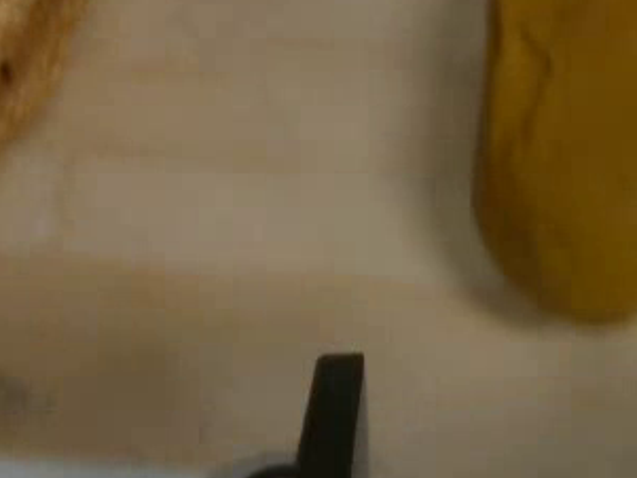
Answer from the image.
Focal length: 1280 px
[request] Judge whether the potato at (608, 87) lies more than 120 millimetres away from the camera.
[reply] Yep
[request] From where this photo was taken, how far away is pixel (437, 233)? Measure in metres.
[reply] Roughly 0.280 metres
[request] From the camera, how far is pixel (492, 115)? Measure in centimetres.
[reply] Roughly 24.1 centimetres
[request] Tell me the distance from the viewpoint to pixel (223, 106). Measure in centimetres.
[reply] Roughly 29.5 centimetres
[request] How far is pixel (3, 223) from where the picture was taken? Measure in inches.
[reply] Roughly 11.6 inches
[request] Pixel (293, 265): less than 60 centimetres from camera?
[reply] Yep
